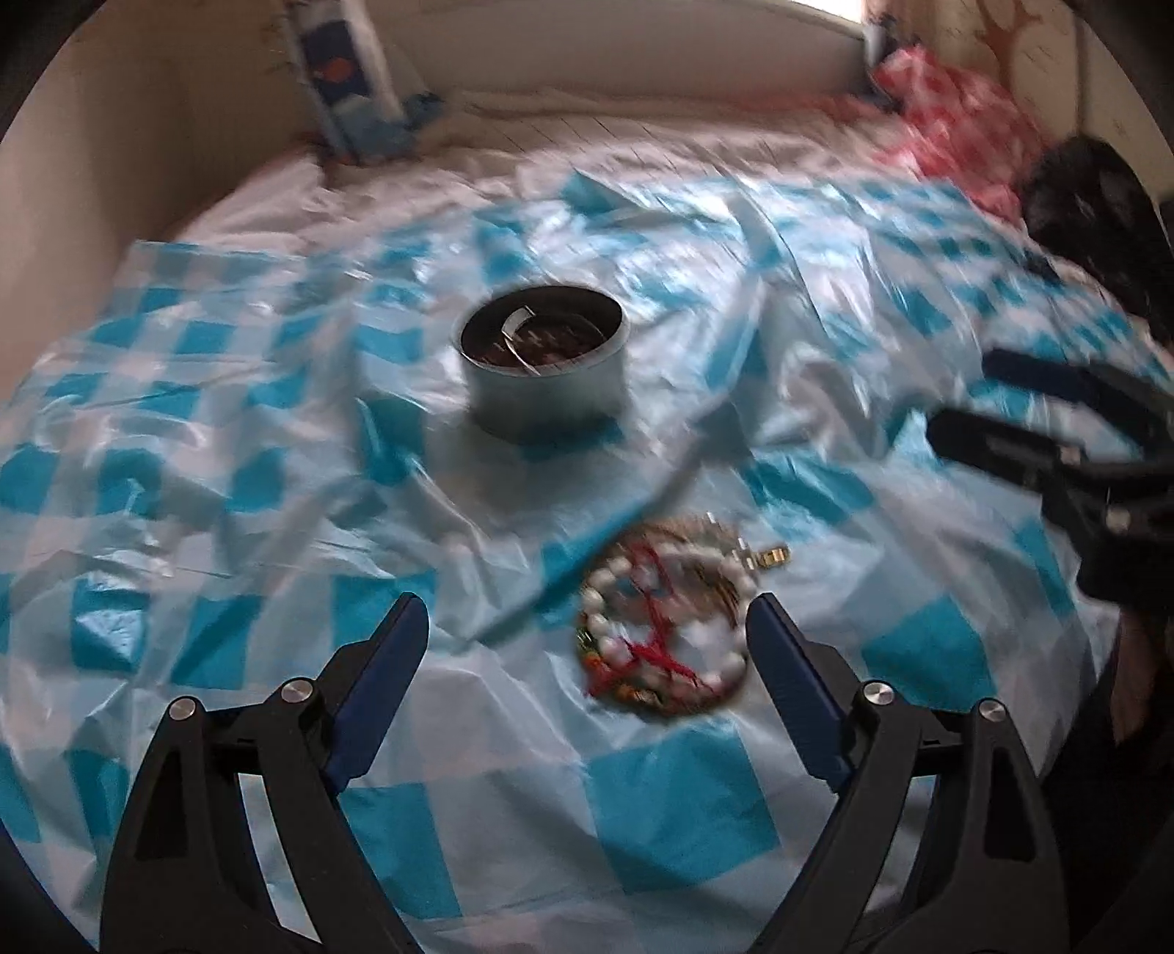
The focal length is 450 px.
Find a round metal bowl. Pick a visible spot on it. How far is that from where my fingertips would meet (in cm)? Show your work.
Where the fingertips would meet: pixel (582, 596), depth ≈ 13.1 cm
Round metal bowl: pixel (519, 405), depth ≈ 22.8 cm
Forward = object depth − fingertip depth = 22.8 − 13.1 = 9.7 cm
Right of the fingertips ≈ -3.2 cm
Down from the fingertips ≈ -7.2 cm
Distance = √(forward² + right² + down²) = √(9.7² + (-3.2)² + (-7.2)²) = 12.5 cm
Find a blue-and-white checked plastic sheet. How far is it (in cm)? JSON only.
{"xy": [230, 472], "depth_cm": 23.8}
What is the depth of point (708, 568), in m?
0.173
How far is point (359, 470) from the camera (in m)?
0.232
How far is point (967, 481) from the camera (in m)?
0.181
